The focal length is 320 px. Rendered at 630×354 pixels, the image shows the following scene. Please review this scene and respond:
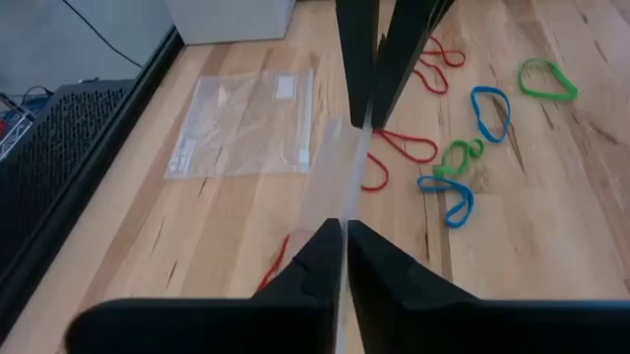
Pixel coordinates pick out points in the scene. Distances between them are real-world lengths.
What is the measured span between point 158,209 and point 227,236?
0.277ft

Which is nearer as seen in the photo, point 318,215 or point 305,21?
point 318,215

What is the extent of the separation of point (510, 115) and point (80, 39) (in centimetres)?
281.6

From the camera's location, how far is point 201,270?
0.900 ft

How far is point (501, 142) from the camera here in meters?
0.31

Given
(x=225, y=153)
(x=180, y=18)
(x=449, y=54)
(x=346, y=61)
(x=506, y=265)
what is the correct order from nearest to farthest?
1. (x=346, y=61)
2. (x=506, y=265)
3. (x=225, y=153)
4. (x=449, y=54)
5. (x=180, y=18)

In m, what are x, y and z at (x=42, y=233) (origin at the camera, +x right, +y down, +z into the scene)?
(-0.261, 0.051, 0.300)

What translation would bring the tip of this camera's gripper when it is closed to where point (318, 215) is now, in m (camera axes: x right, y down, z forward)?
(-0.009, 0.013, 0.179)

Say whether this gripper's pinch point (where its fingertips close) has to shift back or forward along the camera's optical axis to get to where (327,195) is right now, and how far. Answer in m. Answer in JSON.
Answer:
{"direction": "forward", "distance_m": 0.190}

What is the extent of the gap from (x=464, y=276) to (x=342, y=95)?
0.23 meters

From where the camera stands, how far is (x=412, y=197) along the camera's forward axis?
0.940 ft

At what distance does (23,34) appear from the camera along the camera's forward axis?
2.37m

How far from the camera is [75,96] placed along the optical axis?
2.348 feet

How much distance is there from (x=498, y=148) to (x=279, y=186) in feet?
0.70

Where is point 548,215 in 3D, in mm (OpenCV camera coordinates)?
(190, 29, 259)

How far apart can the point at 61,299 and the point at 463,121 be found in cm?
41.2

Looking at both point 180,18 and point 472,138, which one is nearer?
point 472,138

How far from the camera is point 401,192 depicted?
29.1cm

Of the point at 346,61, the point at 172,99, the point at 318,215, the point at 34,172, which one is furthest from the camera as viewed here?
the point at 34,172

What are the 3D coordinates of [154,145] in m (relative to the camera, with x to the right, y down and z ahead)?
(-0.191, -0.041, 0.371)

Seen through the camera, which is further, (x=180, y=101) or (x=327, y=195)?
(x=180, y=101)

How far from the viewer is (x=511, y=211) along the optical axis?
0.27m

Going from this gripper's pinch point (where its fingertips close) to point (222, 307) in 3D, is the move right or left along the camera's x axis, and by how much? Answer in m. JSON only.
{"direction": "left", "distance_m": 0.020}

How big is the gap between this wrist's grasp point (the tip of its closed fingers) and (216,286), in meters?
0.19

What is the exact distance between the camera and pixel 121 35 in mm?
2132

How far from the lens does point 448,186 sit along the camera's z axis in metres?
0.28

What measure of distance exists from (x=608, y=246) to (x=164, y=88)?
0.50 metres
